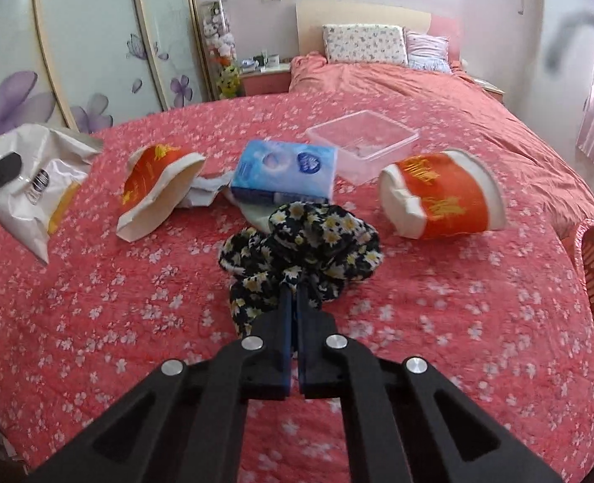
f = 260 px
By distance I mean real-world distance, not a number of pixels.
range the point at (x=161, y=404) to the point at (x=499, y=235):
9.5 inches.
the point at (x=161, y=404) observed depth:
1.9 inches.
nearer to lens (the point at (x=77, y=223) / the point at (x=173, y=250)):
The point at (x=173, y=250).
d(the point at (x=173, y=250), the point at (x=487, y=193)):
9.3 inches.
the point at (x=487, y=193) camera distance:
5.7 inches.
